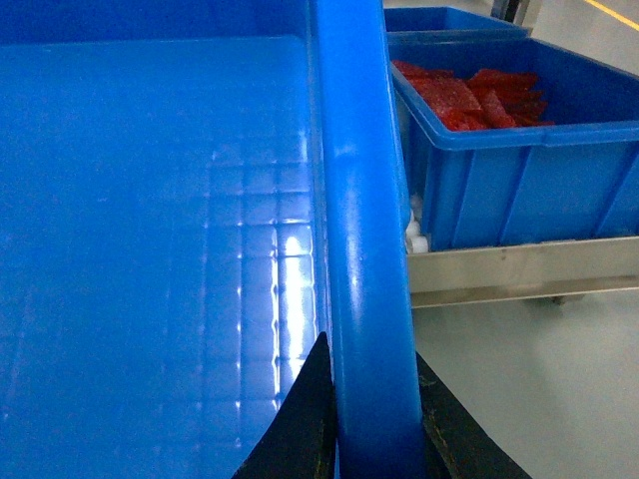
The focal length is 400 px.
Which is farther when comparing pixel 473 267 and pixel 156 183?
pixel 473 267

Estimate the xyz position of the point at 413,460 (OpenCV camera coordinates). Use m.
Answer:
(0.015, 0.036, 0.068)

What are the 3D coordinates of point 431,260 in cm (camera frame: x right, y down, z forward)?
(14.4, 1.7, 54.4)

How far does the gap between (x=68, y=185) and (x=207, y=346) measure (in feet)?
0.473

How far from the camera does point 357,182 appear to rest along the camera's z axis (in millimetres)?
86

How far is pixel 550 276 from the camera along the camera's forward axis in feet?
1.857

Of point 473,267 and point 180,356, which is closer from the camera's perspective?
point 180,356

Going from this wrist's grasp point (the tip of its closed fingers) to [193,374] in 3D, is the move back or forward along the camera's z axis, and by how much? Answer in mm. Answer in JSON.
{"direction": "forward", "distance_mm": 117}

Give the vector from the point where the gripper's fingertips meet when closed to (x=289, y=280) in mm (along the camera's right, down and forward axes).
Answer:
(-31, -4, 136)

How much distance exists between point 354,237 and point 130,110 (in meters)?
0.259

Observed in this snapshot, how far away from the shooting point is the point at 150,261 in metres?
0.240

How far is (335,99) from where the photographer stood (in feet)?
0.299

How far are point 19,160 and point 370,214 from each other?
286 millimetres

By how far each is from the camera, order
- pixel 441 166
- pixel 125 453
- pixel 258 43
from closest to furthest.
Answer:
pixel 125 453
pixel 258 43
pixel 441 166

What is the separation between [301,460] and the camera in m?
0.062

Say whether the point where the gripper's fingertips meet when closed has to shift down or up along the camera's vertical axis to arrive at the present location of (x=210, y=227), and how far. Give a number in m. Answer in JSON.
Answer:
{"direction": "up", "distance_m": 0.036}

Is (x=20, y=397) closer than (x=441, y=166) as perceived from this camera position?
Yes

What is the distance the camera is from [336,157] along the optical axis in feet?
0.288

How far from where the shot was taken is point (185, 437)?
0.209 metres

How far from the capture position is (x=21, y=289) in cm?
23.7

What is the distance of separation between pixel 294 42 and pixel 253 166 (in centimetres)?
10.6

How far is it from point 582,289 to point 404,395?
2.052 ft

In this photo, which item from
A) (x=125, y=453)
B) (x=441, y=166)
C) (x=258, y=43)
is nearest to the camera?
(x=125, y=453)

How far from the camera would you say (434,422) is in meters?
0.071

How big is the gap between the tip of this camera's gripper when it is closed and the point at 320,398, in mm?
29

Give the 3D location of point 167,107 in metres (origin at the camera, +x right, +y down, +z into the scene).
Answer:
(-0.111, -0.099, 0.278)

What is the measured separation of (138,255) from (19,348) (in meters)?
0.081
